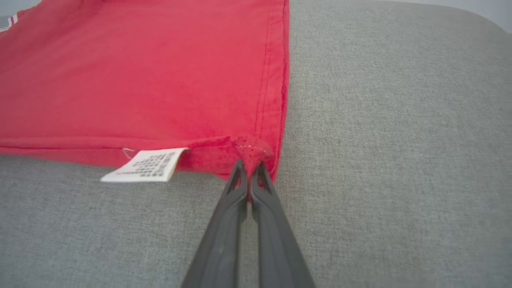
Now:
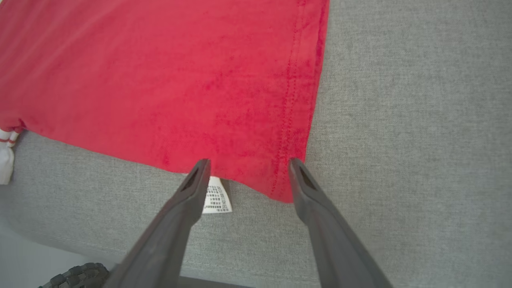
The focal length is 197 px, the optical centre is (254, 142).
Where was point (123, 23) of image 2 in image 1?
[47, 126]
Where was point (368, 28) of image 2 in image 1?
[307, 185]
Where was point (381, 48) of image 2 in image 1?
[320, 213]
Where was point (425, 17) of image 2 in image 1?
[368, 178]
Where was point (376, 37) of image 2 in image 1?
[315, 197]
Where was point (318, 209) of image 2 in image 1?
on the gripper
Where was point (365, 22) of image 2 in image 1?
[304, 176]
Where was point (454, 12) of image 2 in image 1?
[400, 174]
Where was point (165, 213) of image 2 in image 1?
on the gripper
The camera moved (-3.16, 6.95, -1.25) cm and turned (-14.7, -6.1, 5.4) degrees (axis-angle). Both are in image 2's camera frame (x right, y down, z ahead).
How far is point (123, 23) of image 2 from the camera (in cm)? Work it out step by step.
Same point in image 1: (47, 126)
Lens distortion: too large to triangulate
Depth ≈ 17.1 cm
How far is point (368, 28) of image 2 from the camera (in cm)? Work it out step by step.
Same point in image 1: (307, 185)
Lens distortion: small
Without the rotation = (307, 185) rotated by (14.7, 6.1, -5.4) degrees = (331, 128)
Parallax in y = 128 - 28 = 100 px
Pixels from centre = 128 - 142 = -14 px
Depth = (focal length * move down - pixels from centre * move ahead) / parallax = (197 * 6.95 - (-14) * (-1.25)) / 100 = (1369.15 - 17.5) / 100 = 1351.65 / 100 = 13.5 cm
